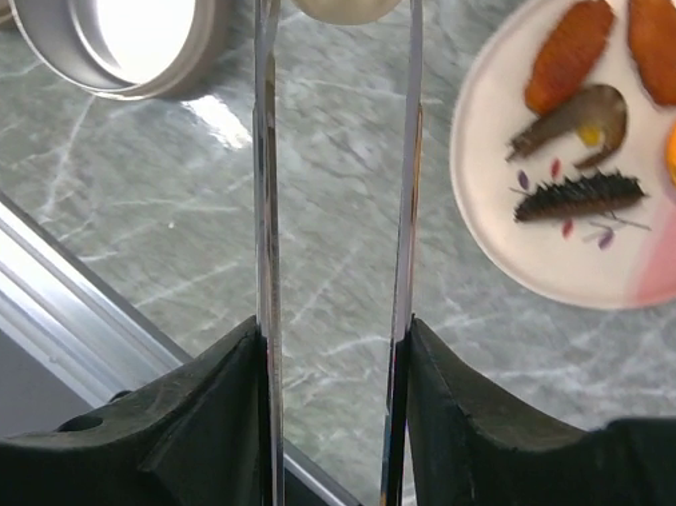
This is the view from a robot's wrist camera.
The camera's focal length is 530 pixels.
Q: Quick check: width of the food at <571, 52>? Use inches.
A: 1.2 in
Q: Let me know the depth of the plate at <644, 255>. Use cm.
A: 33.9 cm
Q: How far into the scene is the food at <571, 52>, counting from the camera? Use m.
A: 0.299 m
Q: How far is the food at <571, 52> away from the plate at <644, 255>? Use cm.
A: 13.9 cm
